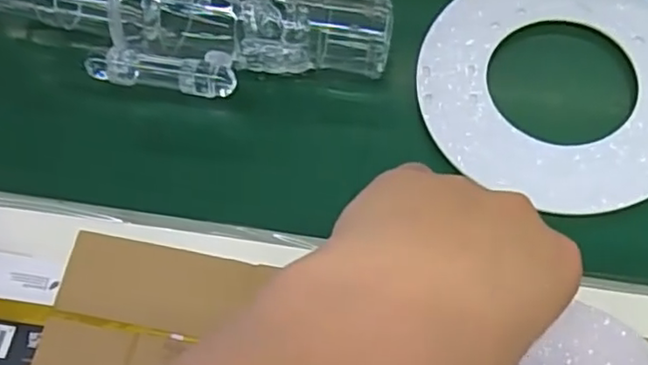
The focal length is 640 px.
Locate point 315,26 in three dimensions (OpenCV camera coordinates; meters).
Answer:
(-0.004, -0.099, 0.423)

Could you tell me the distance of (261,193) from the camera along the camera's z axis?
19.04 inches

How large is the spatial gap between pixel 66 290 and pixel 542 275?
0.31 m

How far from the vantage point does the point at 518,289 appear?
0.661 ft

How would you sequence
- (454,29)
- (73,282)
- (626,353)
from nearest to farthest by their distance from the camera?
1. (626,353)
2. (73,282)
3. (454,29)

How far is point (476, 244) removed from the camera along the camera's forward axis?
0.20m

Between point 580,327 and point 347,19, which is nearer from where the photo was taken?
point 580,327

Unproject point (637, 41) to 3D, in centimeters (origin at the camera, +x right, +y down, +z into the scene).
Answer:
(22.0, -9.8, 44.1)

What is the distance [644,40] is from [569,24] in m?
0.05

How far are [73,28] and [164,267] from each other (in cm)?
17.8

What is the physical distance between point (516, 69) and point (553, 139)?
0.191 feet

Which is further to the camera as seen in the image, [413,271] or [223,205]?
[223,205]

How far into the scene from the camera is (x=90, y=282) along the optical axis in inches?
16.35

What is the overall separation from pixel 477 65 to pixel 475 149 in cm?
6.4

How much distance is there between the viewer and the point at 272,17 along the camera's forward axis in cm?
42.4

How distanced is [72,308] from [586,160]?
34.2 cm

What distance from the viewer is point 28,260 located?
410mm

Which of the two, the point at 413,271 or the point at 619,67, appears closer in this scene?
the point at 413,271

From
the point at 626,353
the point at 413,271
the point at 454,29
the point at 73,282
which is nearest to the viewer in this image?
the point at 413,271

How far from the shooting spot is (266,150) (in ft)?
1.57

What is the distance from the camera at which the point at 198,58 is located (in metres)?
0.43

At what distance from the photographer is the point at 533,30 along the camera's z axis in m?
0.46

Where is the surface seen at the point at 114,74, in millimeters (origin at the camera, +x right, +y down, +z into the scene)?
(-135, -69, 433)
